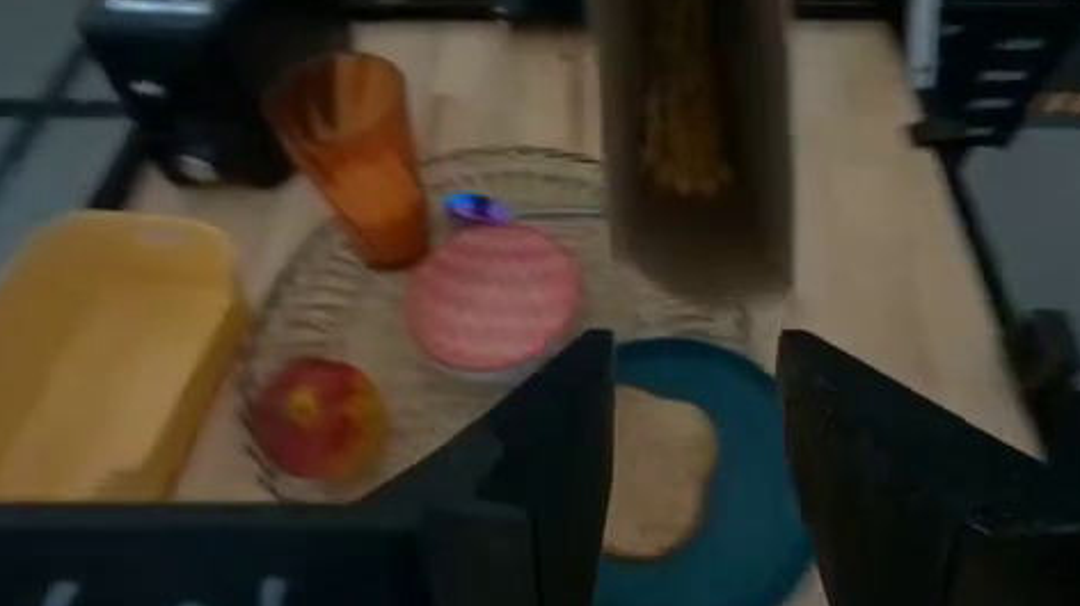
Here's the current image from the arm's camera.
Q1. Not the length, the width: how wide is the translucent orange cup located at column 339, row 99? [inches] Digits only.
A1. 3

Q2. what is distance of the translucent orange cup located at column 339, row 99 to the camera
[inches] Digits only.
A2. 21

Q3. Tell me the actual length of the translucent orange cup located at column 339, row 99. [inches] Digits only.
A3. 6

